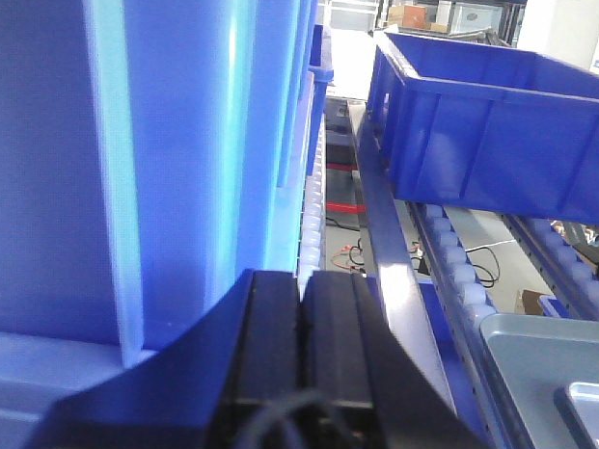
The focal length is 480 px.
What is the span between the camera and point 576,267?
2.006 ft

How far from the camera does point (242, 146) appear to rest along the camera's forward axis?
16.5cm

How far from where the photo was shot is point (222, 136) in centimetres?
14.2

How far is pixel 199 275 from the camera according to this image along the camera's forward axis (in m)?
0.17

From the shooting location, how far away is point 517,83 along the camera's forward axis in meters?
0.98

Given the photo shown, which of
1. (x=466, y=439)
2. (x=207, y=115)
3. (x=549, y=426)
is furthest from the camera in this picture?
(x=549, y=426)

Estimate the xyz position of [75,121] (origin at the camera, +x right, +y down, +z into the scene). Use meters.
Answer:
(-0.066, -0.030, 0.140)

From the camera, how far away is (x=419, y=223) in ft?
2.19

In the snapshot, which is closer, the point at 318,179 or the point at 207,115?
the point at 207,115

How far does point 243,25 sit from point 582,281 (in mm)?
590

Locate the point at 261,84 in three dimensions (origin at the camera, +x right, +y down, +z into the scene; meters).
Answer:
(-0.013, -0.049, 0.164)

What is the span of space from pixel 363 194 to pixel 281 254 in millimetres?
440

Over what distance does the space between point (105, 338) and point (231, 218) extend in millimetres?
67

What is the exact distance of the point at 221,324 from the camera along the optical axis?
0.09 metres

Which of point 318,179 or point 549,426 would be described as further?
point 318,179

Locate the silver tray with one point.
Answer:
(587, 406)

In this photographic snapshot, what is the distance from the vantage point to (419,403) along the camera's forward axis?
7.2 centimetres

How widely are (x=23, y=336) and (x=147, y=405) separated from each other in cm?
14.9
